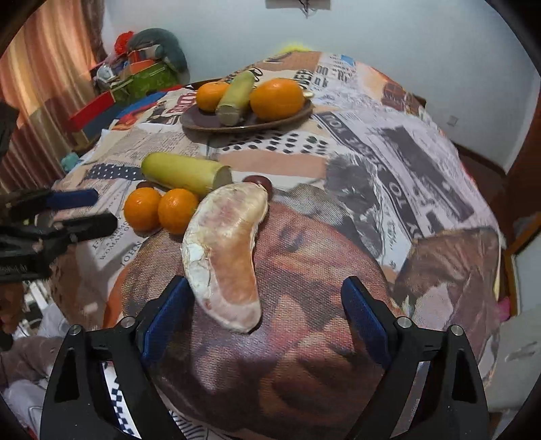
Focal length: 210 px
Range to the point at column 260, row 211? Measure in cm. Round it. 14 centimetres
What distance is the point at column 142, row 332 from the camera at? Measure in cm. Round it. 6 centimetres
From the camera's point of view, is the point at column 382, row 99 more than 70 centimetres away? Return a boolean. false
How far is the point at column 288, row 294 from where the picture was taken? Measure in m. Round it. 0.11 metres
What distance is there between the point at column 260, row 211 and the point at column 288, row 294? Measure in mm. 57 millimetres
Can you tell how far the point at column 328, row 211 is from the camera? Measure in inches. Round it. 6 inches
